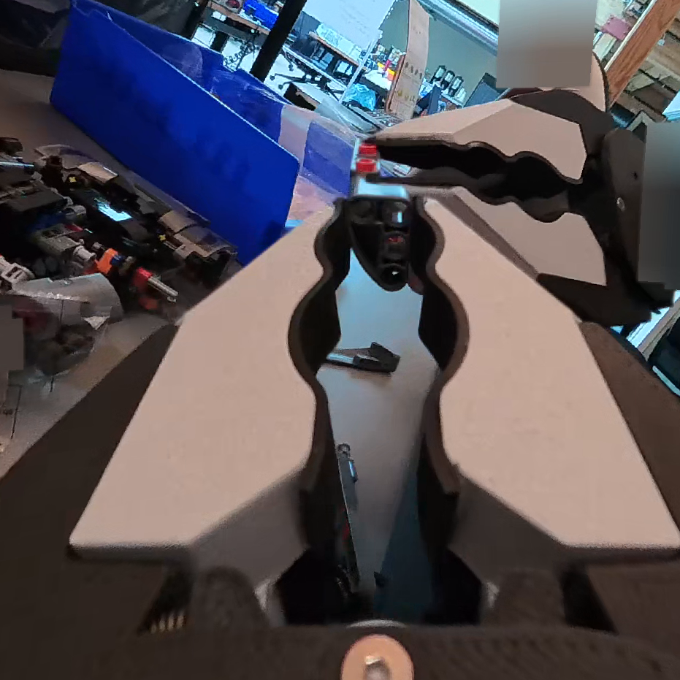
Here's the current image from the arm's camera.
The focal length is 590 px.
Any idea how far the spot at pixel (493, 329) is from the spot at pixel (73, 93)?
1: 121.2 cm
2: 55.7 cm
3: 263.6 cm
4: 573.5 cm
2
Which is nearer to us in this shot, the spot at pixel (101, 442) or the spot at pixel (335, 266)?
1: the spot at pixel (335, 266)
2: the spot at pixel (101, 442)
2
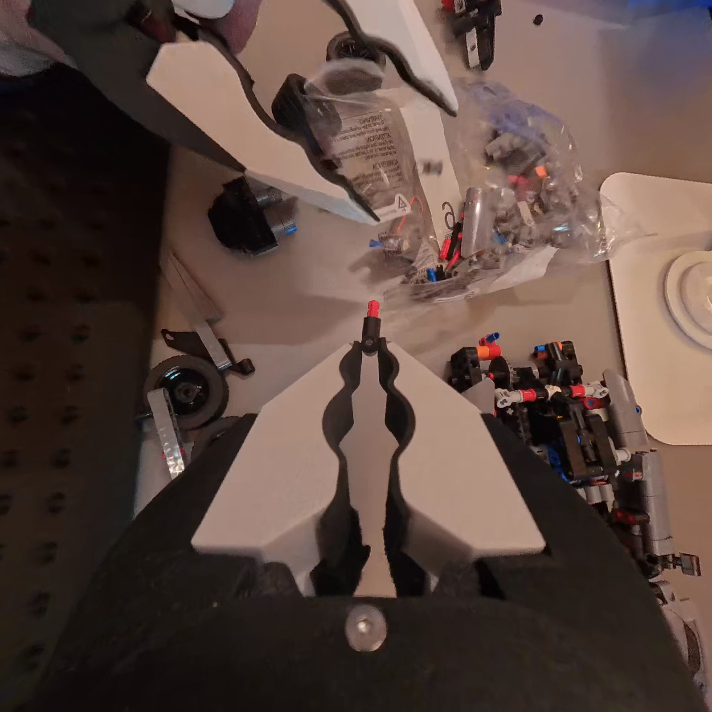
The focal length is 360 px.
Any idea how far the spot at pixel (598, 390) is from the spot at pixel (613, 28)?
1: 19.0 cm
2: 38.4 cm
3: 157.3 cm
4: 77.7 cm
2
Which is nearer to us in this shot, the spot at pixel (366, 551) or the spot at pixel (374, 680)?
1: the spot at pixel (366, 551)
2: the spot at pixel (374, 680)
2
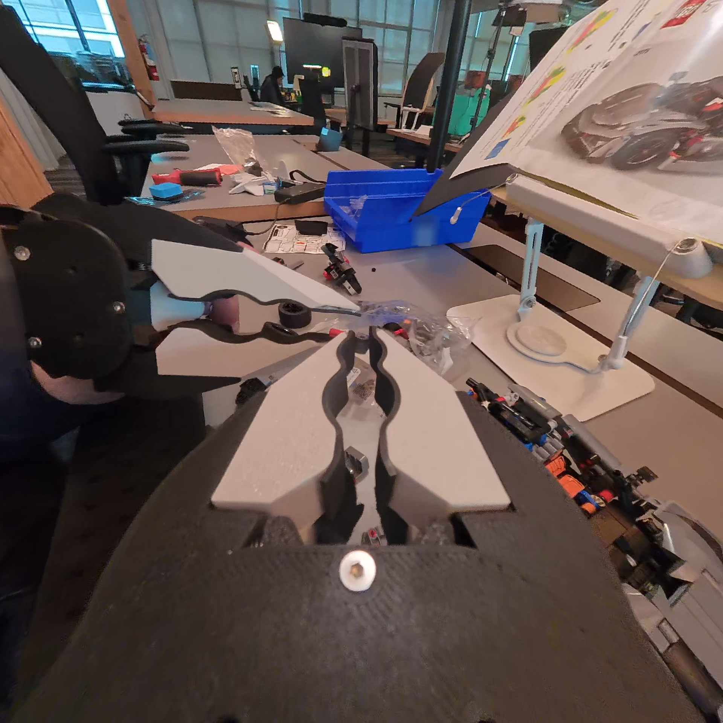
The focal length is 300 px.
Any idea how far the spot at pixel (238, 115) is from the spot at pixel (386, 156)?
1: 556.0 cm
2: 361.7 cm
2
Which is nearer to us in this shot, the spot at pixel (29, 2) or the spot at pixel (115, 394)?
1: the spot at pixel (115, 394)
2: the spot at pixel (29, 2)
1
